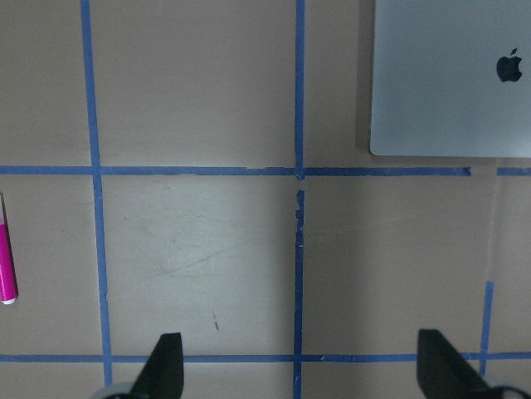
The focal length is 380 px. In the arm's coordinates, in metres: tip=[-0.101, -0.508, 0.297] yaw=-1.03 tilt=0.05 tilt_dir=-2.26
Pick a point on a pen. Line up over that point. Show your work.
Pen: at (8, 283)
Going straight down, the gripper lands at: (274, 210)
Offset right in the image ≈ -0.322 m
Offset up in the image ≈ -0.083 m
Image right, in the arm's axes = (cos(yaw), sin(yaw)) = (cos(-1.03), sin(-1.03)) = (0.515, -0.857)
Image up, in the arm's axes = (-sin(yaw), cos(yaw)) = (0.857, 0.515)
Move = offset right · image right + offset up · image up = -0.322 · (0.515, -0.857) + (-0.083) · (0.857, 0.515) = (-0.237, 0.233) m
Goal = tip + move = (-0.101, -0.508) + (-0.237, 0.233) = (-0.338, -0.275) m
Distance to move = √((-0.237)² + 0.233²) = 0.332 m
Lined up before the move (within 0.02 m)? 0.332 ≥ 0.02, so no
